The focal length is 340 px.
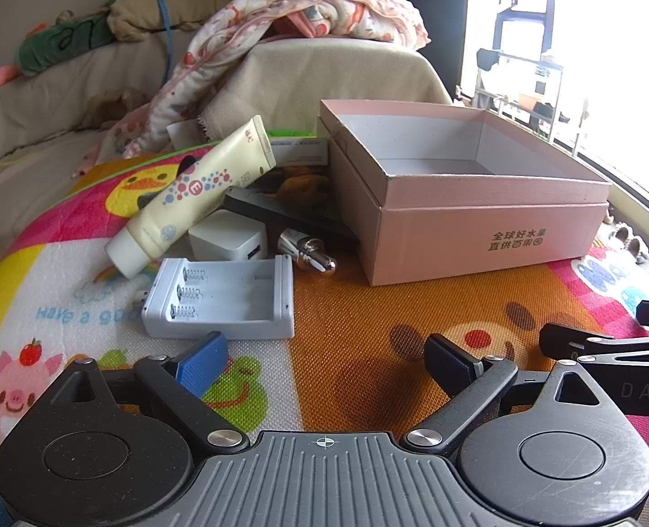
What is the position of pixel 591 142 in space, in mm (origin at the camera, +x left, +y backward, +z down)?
(-1823, -1661, -816)

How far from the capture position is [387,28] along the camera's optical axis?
17.35 inches

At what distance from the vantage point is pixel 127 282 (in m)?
0.18

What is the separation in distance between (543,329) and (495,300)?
4.0 centimetres

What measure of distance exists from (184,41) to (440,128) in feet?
2.86

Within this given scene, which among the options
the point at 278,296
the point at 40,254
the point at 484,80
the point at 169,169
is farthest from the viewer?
the point at 484,80

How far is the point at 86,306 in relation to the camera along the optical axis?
0.16 m

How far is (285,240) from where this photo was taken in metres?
0.20

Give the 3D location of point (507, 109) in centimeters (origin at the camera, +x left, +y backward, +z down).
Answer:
(-151.8, -229.4, -126.4)

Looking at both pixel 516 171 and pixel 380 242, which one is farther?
pixel 516 171

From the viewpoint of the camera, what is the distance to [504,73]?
2043 millimetres

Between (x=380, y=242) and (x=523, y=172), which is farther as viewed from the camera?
(x=523, y=172)

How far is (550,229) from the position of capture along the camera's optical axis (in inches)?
7.52

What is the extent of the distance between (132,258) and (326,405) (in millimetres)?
135

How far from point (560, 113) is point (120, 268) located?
235.1 cm

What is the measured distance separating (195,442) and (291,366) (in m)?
0.09

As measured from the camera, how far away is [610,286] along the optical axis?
19.2cm

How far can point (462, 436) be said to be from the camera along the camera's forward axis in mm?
64

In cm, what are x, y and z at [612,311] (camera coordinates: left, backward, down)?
(-20.1, -17.1, 3.5)

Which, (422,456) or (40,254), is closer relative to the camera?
(422,456)

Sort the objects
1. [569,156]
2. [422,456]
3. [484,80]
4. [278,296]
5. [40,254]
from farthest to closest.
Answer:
[484,80] → [569,156] → [40,254] → [278,296] → [422,456]

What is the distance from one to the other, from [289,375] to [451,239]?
108 mm

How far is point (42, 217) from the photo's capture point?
254mm
